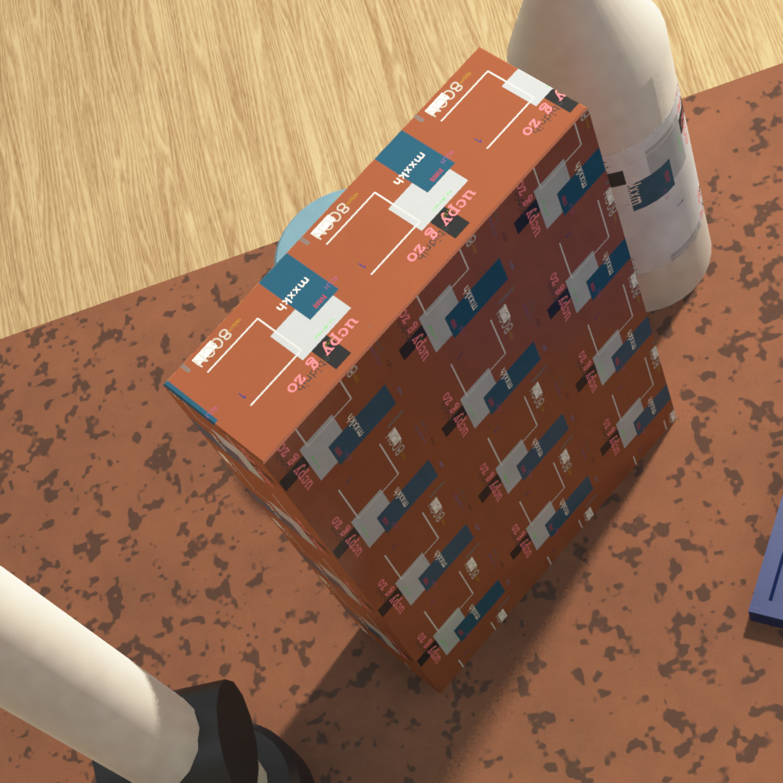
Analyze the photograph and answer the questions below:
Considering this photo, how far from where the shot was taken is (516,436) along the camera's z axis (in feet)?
2.643

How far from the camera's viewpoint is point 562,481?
86.9cm

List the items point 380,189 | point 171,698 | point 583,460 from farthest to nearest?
point 583,460 → point 171,698 → point 380,189

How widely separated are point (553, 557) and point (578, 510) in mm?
28

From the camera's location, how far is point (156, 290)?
106.5cm

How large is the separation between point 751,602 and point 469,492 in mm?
164

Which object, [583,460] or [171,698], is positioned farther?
[583,460]

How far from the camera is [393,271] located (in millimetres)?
686

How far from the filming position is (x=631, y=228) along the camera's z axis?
896mm

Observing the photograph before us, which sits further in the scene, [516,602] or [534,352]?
[516,602]

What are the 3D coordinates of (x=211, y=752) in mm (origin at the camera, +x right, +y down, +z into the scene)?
(-80, 159, 778)

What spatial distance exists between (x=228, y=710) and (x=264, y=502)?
0.337 ft

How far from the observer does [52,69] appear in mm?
2046

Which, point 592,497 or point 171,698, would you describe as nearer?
point 171,698

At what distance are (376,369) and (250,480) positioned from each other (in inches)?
3.48

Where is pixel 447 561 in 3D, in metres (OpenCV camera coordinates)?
(0.026, 0.079, 0.822)

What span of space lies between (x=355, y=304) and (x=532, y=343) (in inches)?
4.52

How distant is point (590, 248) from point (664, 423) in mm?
190

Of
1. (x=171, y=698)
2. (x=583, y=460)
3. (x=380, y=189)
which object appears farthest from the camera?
(x=583, y=460)

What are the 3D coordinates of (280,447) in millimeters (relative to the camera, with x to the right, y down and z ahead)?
(-42, 21, 665)

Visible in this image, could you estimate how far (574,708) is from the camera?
0.875 m

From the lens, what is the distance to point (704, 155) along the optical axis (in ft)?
3.298

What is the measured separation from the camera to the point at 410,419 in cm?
72.6
